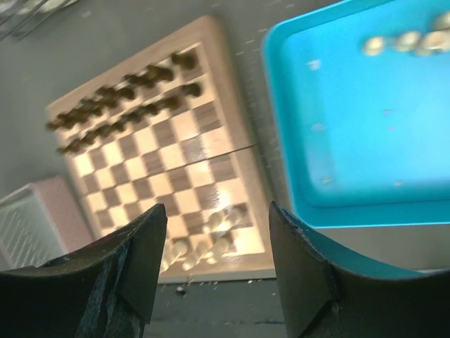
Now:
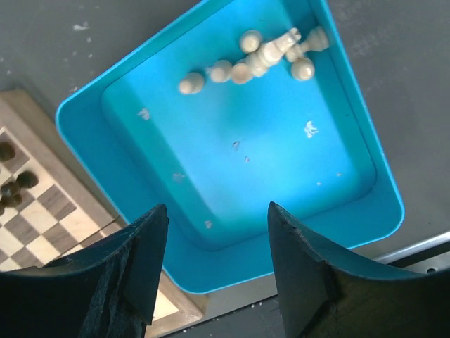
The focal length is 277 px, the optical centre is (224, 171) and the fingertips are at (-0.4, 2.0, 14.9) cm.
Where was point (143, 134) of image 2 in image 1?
[305, 82]
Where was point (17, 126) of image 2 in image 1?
[209, 44]
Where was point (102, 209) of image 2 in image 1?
[243, 133]
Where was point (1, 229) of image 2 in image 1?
[146, 128]
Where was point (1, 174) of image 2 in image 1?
[174, 81]
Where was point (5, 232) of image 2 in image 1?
[148, 131]
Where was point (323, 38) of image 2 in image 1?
out of view
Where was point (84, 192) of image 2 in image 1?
[235, 114]
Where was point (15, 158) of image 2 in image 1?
[194, 70]
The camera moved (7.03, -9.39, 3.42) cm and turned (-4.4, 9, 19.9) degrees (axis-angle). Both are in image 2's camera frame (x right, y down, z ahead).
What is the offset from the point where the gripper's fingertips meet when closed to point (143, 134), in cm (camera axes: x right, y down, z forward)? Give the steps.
In image 1: (305, 82)
Lens distortion: small
Without the rotation = (305, 82) rotated by (4.4, -9, -19.9) degrees = (224, 46)
Shift in y = 46 - 134 = -88 px
Pixels from centre = 46 - 171 = -125 px
Depth = (focal length * move down - pixels from centre * move ahead) / shift = (277 * (-9.39) - (-125) * 3.42) / (-88) = (-2601.03 - (-427.5)) / (-88) = -2173.53 / (-88) = 24.7 cm
Right of the camera = (x - centre x) * depth / focal length = (143 - 224) * 24.7 / 277 = -7.2 cm
Down from the camera = (y - centre y) * depth / focal length = (134 - 171) * 24.7 / 277 = -3.3 cm
Offset = (right, down, depth) - fingertips = (-7.2, -3.3, 24.7) - (-0.4, 2.0, 14.9) = (-6.8, -5.3, 9.8) cm
Is that point where the fingertips would close? no
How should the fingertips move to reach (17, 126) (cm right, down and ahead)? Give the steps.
In image 1: (209, 44)
Lens distortion: small
Without the rotation = (209, 44) rotated by (4.4, -9, -19.9) degrees = (114, 34)
Shift in x = 114 - 17 = 97 px
Pixels from centre = 114 - 224 = -110 px
Depth = (focal length * move right - pixels from centre * move ahead) / shift = (277 * 7.03 - (-110) * 3.42) / 97 = (1947.31 - (-376.2)) / 97 = 2323.51 / 97 = 24.0 cm
Right of the camera: about -18.2 cm
Down from the camera: about -4.0 cm
Offset = (right, down, depth) - fingertips = (-18.2, -4.0, 24.0) - (-0.4, 2.0, 14.9) = (-17.8, -6.0, 9.1) cm
Is that point where the fingertips would close? no
